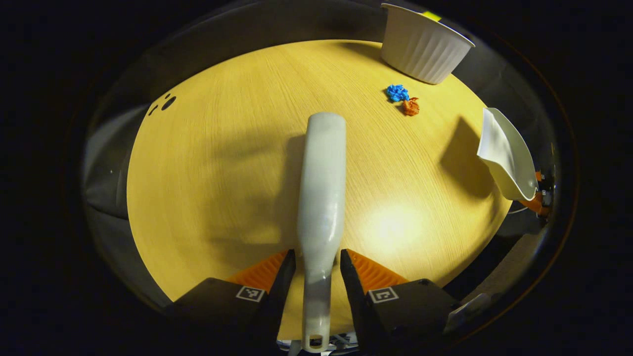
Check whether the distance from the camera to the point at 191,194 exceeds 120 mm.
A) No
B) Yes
B

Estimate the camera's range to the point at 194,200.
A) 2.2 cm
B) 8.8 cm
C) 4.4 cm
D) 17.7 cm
D

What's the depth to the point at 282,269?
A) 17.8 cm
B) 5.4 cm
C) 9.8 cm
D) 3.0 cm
C

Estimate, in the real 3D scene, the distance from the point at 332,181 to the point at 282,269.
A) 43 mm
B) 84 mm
B

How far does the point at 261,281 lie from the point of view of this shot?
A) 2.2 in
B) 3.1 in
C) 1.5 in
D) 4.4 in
B

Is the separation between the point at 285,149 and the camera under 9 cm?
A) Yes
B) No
B

